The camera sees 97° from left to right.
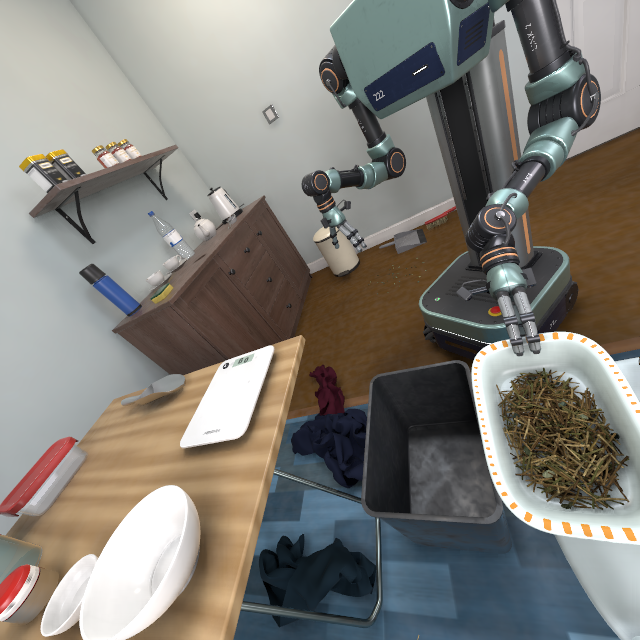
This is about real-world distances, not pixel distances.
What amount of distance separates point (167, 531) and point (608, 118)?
2830mm

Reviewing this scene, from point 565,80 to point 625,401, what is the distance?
1.934ft

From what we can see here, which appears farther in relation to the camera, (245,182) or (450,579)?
(245,182)

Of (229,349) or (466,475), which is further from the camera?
(229,349)

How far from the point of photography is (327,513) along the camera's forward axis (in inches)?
40.33

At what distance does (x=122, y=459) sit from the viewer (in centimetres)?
64.4

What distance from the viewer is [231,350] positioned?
4.559 ft

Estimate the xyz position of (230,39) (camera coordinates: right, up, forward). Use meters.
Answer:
(-0.543, 1.702, 1.716)

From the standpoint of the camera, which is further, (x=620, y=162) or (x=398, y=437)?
(x=620, y=162)

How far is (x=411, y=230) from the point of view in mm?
2239

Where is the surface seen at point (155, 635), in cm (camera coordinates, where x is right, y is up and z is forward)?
(-19.1, -36.6, 32.8)

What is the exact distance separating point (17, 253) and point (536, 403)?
1.714 meters

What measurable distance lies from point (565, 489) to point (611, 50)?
242.7 centimetres

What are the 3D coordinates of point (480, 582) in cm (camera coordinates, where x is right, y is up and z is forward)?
(40.5, -66.2, 71.3)

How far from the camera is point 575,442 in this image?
387 mm

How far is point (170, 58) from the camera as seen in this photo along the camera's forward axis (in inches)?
71.30

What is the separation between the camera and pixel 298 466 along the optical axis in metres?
1.229

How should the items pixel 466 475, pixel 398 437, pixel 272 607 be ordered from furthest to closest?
pixel 398 437 → pixel 466 475 → pixel 272 607

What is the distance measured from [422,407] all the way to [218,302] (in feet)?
3.447

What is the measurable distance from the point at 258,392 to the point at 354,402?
869 millimetres

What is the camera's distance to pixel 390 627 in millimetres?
737

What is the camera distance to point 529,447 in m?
0.414

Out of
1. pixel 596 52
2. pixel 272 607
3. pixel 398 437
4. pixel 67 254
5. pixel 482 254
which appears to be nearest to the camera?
pixel 482 254
